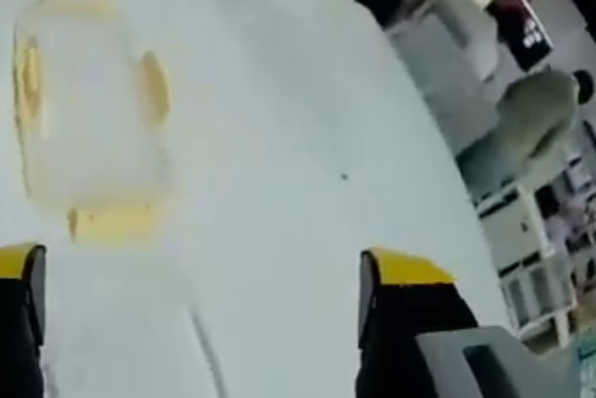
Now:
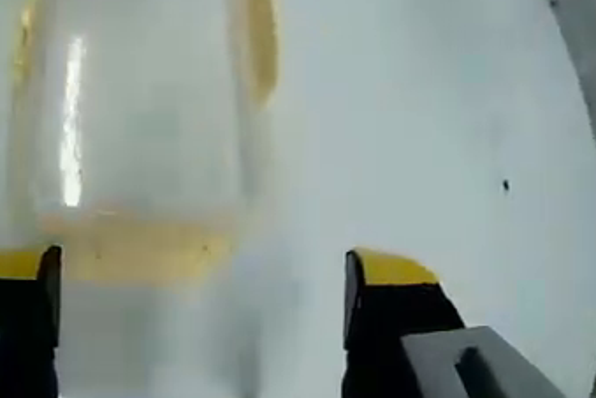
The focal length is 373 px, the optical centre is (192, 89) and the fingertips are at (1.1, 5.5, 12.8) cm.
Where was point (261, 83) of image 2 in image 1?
[159, 111]
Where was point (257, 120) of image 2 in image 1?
[160, 136]
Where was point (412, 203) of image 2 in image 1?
[274, 188]
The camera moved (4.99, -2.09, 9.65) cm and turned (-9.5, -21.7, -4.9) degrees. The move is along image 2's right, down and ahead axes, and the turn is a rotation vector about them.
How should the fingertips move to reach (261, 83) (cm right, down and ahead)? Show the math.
Same point in image 1: (159, 111)
Lens distortion: small
Corrected for the turn = (159, 111) rotated by (9.5, 21.7, 4.9) degrees = (305, 51)
Parallax in x = 305 - 261 = 44 px
Pixels from centre = 305 - 192 = 113 px
Depth = (focal length * move right - pixels from centre * move ahead) / parallax = (373 * 4.99 - 113 * 9.65) / 44 = (1861.27 - 1090.45) / 44 = 770.82 / 44 = 17.5 cm
Right of the camera = (x - centre x) * depth / focal length = (261 - 192) * 17.5 / 373 = 3.2 cm
Down from the camera = (y - centre y) * depth / focal length = (83 - 89) * 17.5 / 373 = -0.3 cm
From the fingertips = (right, down, depth) - fingertips = (3.2, -0.3, 17.5) - (1.1, 5.5, 12.8) = (2.1, -5.8, 4.7) cm
Between the fingers? no
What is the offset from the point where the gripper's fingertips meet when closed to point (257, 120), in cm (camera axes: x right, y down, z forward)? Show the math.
Same point in image 1: (160, 136)
Lens distortion: small
Corrected for the turn = (160, 136) rotated by (9.5, 21.7, 4.9) degrees = (303, 77)
Parallax in x = 303 - 257 = 46 px
Pixels from centre = 303 - 192 = 111 px
Depth = (focal length * move right - pixels from centre * move ahead) / parallax = (373 * 4.99 - 111 * 9.65) / 46 = (1861.27 - 1071.15) / 46 = 790.12 / 46 = 17.2 cm
Right of the camera = (x - centre x) * depth / focal length = (257 - 192) * 17.2 / 373 = 3.0 cm
Down from the camera = (y - centre y) * depth / focal length = (120 - 89) * 17.2 / 373 = 1.4 cm
From the fingertips = (right, down, depth) - fingertips = (3.0, 1.4, 17.2) - (1.1, 5.5, 12.8) = (1.9, -4.1, 4.4) cm
Between the fingers? no
